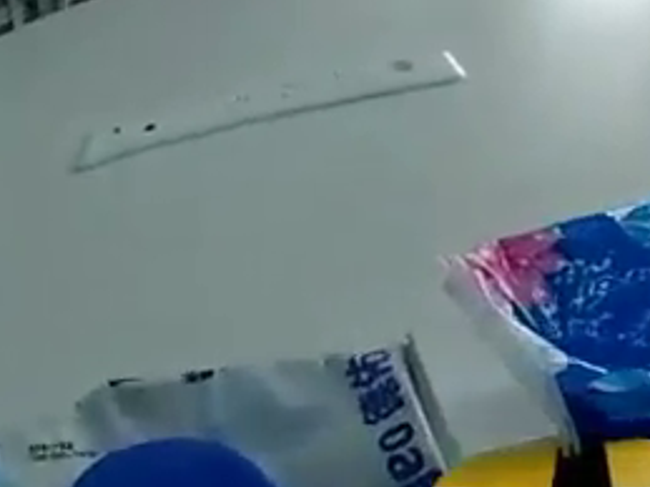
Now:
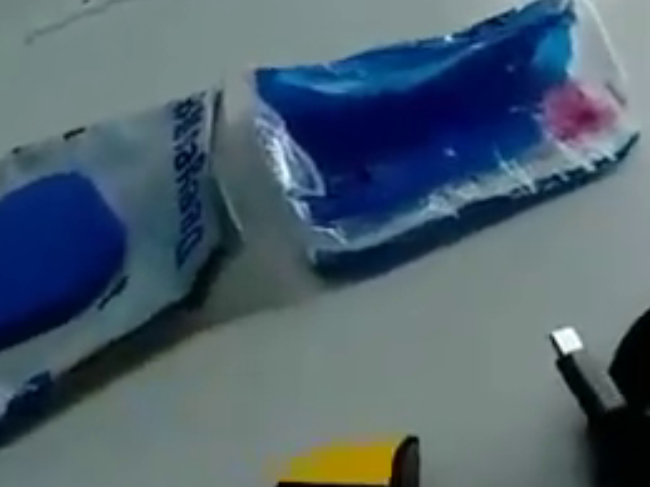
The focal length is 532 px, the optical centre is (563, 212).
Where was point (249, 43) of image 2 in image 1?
[391, 242]
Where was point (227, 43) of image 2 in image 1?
[360, 238]
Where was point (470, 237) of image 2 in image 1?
out of view
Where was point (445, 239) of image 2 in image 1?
out of view
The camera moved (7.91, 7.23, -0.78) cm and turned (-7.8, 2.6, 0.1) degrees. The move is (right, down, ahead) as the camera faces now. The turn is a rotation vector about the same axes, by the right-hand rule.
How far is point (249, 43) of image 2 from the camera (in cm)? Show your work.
Match in image 1: (391, 242)
Lens distortion: too large to triangulate
Depth ≈ 23.9 cm
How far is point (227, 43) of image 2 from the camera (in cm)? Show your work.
Match in image 1: (360, 238)
Lens distortion: too large to triangulate
Depth ≈ 23.7 cm
